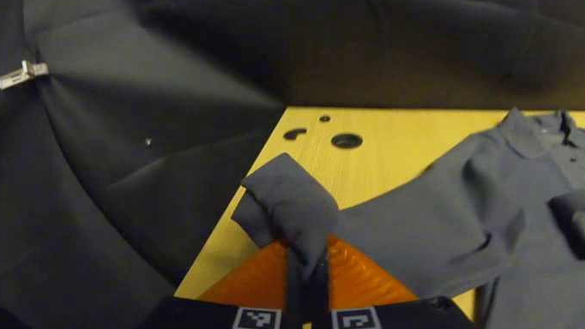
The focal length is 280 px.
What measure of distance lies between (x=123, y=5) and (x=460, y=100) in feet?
2.286

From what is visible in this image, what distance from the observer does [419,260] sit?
23.4 centimetres

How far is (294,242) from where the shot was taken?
0.448ft

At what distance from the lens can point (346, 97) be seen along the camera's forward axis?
0.522 metres

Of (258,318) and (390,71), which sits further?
(390,71)

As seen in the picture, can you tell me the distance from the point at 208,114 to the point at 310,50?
247mm

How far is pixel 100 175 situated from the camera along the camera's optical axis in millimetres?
459

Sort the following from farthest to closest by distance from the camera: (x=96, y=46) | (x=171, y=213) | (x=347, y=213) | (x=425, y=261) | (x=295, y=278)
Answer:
(x=171, y=213) > (x=96, y=46) > (x=347, y=213) > (x=425, y=261) > (x=295, y=278)

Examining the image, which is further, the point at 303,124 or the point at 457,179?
the point at 303,124

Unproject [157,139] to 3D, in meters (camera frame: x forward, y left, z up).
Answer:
(0.510, 0.275, 0.047)

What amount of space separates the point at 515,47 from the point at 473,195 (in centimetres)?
33.0

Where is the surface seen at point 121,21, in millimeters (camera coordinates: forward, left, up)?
(369, 327, 276)

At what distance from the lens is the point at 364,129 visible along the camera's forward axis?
47.9 centimetres

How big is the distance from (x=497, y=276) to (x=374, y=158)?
271 millimetres

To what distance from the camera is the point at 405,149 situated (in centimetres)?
41.7

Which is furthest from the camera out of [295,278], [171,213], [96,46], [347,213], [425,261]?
[171,213]

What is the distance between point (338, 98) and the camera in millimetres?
531

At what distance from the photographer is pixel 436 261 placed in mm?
229

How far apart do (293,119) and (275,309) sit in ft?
1.603

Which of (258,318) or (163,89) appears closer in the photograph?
(258,318)

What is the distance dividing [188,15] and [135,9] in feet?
0.383

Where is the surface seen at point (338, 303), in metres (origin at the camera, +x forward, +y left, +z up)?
(0.085, -0.015, -0.057)

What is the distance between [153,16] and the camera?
38.2 cm
